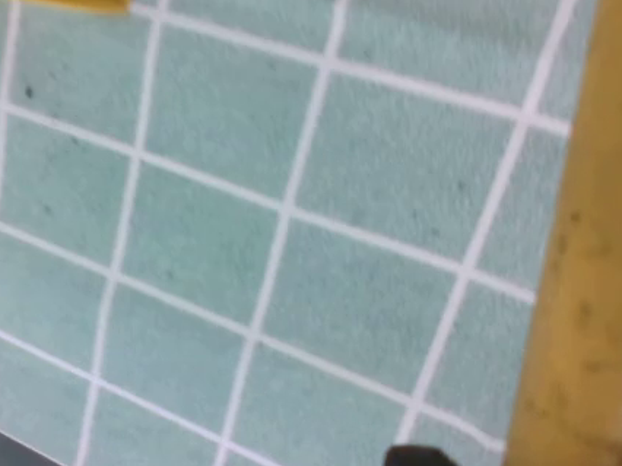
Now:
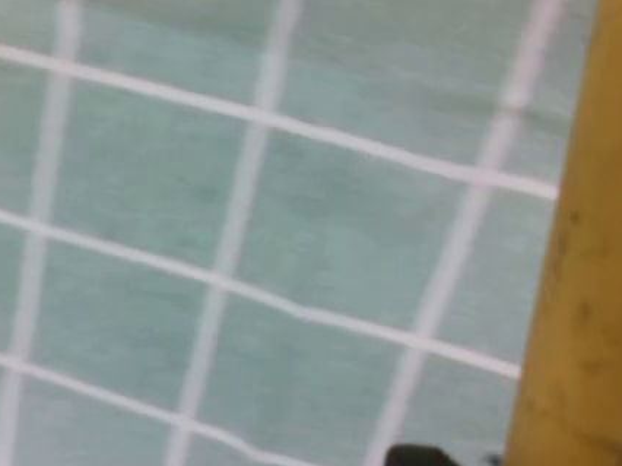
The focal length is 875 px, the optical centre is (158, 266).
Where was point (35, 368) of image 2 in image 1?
[270, 340]
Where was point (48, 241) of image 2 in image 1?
[294, 222]
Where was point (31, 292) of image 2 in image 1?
[272, 269]
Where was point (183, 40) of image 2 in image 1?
[453, 40]
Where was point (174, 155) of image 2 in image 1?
[431, 149]
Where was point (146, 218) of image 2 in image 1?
[395, 207]
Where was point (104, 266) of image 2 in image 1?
[347, 250]
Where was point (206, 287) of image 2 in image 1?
[452, 276]
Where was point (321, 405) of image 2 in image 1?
hidden
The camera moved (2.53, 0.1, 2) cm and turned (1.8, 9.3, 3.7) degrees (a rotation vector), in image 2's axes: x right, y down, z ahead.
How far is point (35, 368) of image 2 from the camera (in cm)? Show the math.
Match in image 1: (270, 340)
Lens distortion: small
With the camera's turn undone = (270, 340) rotated by (-1.8, -9.3, -3.7) degrees = (133, 364)
Parallax in x = 133 - 35 = 98 px
Pixels from centre = 133 - 158 = -25 px
Depth = (focal length * move right - pixels from centre * move ahead) / parallax = (875 * 2.53 - (-25) * 2) / 98 = (2213.75 - (-50)) / 98 = 2263.75 / 98 = 23.1 cm
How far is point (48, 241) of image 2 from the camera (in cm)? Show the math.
Match in image 1: (294, 222)
Lens distortion: small
With the camera's turn undone = (294, 222) rotated by (-1.8, -9.3, -3.7) degrees = (149, 246)
Parallax in x = 149 - 48 = 101 px
Pixels from centre = 149 - 158 = -9 px
Depth = (focal length * move right - pixels from centre * move ahead) / parallax = (875 * 2.53 - (-9) * 2) / 101 = (2213.75 - (-18)) / 101 = 2231.75 / 101 = 22.1 cm
